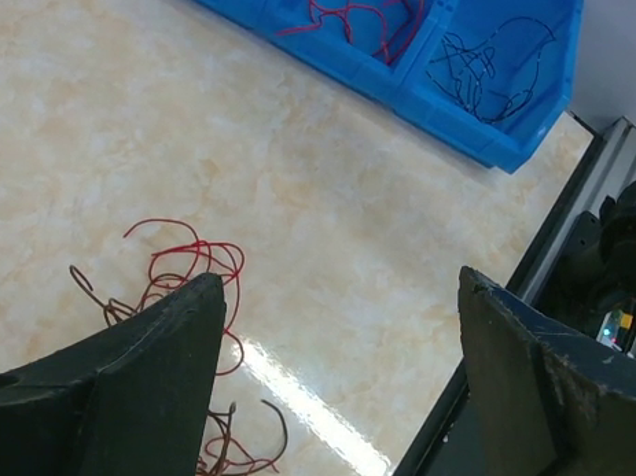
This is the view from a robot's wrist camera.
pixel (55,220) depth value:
0.407 metres.
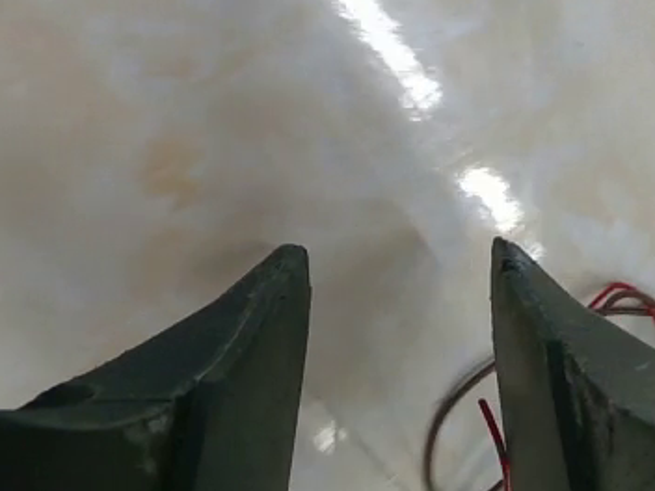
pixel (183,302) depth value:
0.157 metres.
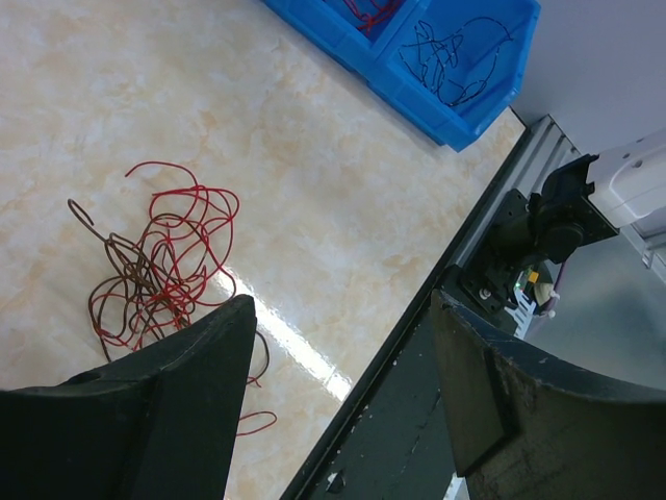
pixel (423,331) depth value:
0.432 metres.
